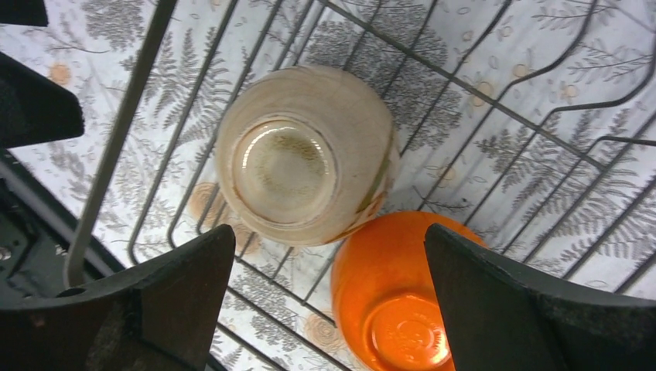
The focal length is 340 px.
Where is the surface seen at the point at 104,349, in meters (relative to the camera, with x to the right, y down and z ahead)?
(-0.045, 0.031, 0.065)

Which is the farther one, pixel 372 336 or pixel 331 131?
pixel 372 336

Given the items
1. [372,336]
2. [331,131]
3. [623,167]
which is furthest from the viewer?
[623,167]

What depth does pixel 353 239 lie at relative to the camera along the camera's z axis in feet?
0.752

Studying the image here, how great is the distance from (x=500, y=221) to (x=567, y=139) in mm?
68

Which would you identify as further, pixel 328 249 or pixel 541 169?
pixel 328 249

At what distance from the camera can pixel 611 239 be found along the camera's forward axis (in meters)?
0.224

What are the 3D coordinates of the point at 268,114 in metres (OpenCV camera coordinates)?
(-0.032, -0.038, 0.172)

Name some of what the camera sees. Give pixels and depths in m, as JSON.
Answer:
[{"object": "beige bowl", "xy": [302, 154], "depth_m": 0.166}]

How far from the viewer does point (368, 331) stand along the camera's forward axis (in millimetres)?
187

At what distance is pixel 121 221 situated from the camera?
30.7 centimetres

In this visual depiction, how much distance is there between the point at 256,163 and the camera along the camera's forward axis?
0.172 m

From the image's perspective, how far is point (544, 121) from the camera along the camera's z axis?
218 millimetres

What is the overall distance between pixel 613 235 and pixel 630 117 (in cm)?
7.8

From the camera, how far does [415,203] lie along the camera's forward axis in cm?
24.7

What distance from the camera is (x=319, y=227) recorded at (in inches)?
6.78

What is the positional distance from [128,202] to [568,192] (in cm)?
35.3

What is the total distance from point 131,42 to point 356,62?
18.4 centimetres
